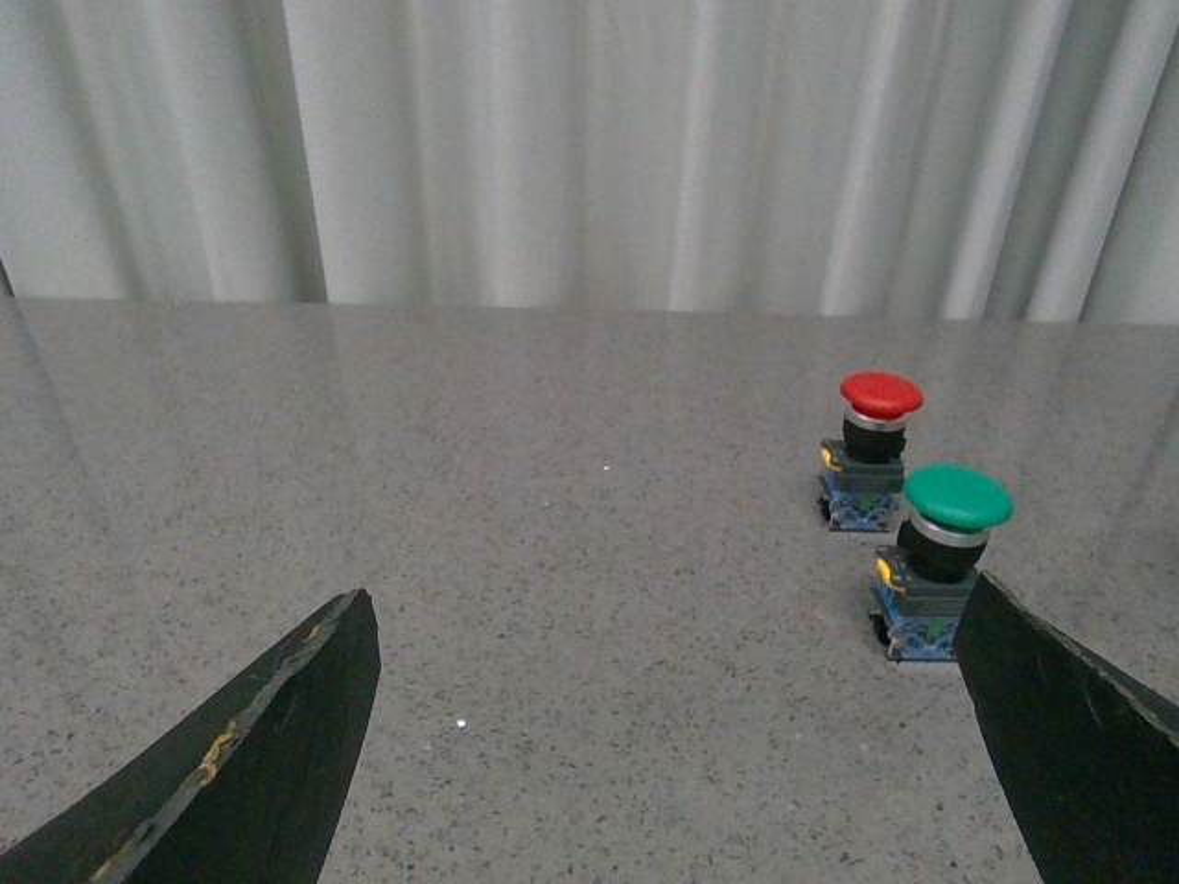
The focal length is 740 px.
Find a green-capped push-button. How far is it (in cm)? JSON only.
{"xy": [960, 498], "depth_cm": 27.0}
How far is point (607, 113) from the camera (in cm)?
61.7
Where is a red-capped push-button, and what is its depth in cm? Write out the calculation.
Position in the image: (877, 395)
Opposite edges: (844, 396), (922, 396)
Size in pixels = 922 - 844 = 78 px
True size ≈ 3.5 cm
Depth = focal length × true size / size in pixels = 740 × 3.5 / 78 = 33.2 cm
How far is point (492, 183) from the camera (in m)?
0.63
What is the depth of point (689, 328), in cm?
64.7
